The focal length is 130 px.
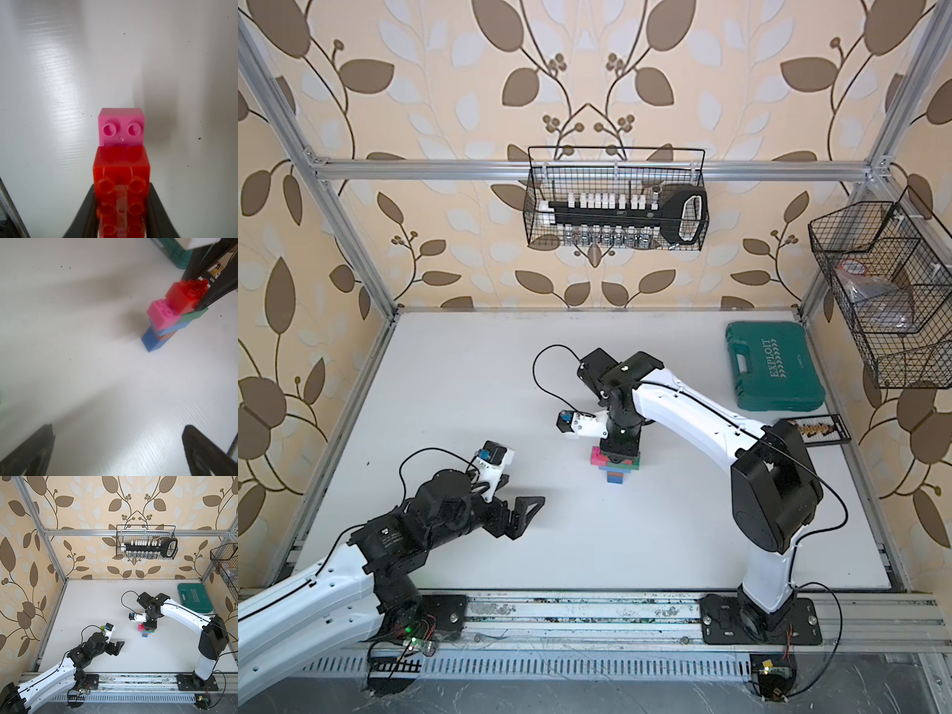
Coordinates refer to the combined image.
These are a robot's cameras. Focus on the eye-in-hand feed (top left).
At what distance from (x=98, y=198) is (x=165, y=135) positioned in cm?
14.9

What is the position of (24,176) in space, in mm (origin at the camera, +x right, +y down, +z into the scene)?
(-156, 87, 219)

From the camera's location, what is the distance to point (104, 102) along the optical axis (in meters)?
0.18

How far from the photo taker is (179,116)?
0.19m

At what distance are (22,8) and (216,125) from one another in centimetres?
28.5

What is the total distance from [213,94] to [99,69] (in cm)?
15.6

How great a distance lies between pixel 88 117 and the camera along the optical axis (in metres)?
0.19

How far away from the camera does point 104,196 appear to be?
0.08m

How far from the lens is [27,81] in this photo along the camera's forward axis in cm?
17.0

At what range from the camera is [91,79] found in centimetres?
17.2

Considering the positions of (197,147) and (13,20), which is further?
(197,147)

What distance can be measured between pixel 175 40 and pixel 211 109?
103 millimetres

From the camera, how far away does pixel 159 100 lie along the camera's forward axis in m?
0.18

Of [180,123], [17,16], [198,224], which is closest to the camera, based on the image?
[17,16]

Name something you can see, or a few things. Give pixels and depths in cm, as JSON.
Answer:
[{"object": "pink brick", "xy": [122, 125], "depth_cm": 8.5}, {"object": "red brick", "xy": [120, 165], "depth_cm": 7.5}]

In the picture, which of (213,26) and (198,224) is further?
(198,224)

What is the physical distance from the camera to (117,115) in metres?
0.08

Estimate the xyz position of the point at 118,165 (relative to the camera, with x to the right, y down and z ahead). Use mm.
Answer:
(0, 24, 75)
